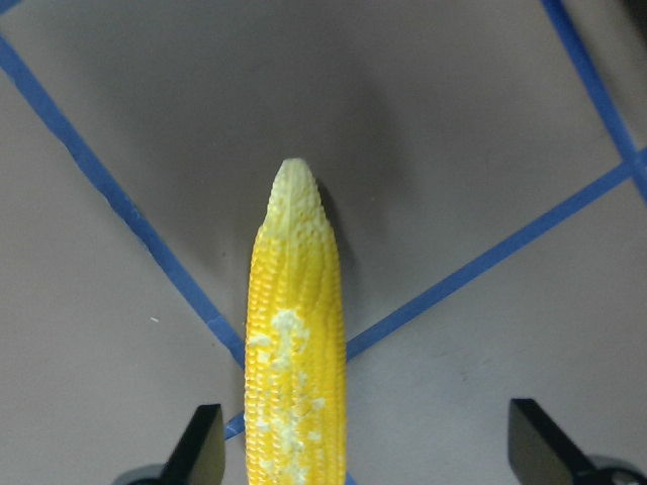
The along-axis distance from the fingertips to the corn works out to 2 inches.
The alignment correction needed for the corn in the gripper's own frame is 1 inch to the left and 0 inches up.
